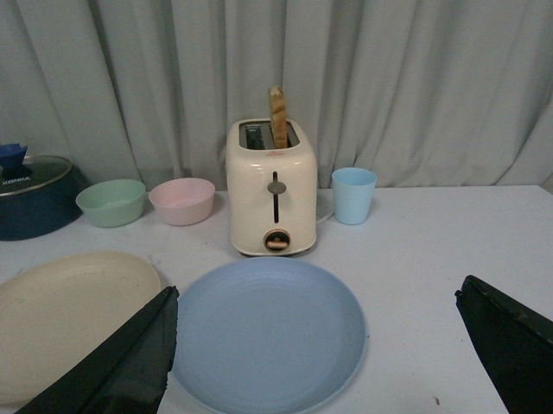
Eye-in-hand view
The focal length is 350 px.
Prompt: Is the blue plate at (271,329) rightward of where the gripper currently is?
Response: no

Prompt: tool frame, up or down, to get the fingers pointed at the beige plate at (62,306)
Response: down

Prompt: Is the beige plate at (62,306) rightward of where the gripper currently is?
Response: no

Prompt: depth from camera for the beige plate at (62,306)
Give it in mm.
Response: 436

